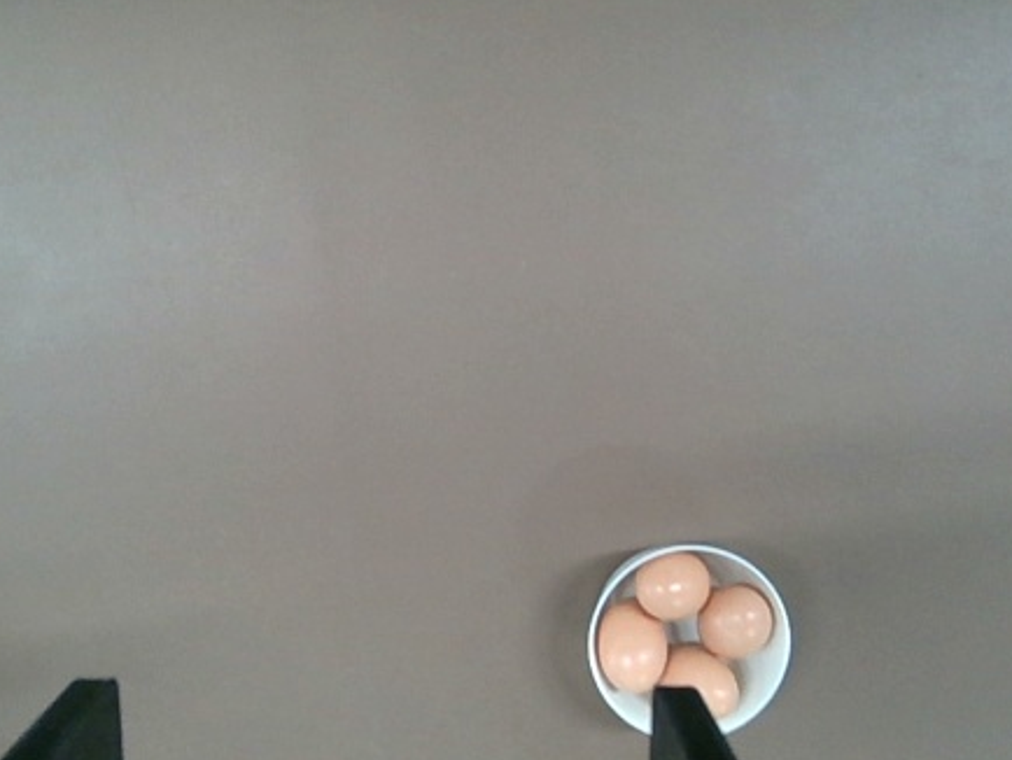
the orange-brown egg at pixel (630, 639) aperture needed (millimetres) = 40
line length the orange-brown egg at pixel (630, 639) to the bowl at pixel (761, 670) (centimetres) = 8.4
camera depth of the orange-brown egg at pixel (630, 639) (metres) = 0.525
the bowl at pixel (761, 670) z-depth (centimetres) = 53.6
